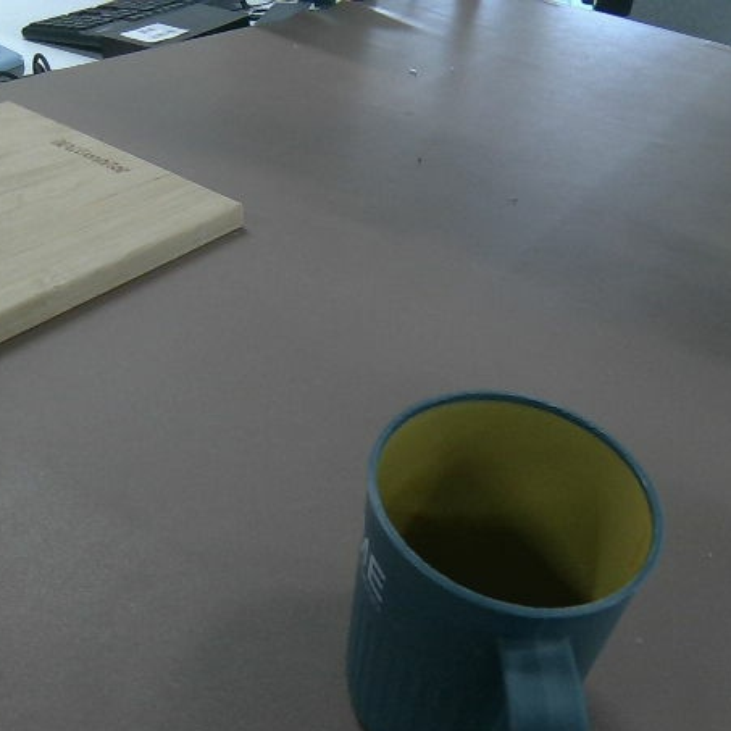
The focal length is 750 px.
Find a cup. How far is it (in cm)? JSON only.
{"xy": [512, 520], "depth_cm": 25.9}
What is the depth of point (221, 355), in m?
0.393
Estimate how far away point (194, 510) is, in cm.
31.0
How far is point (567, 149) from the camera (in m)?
0.703
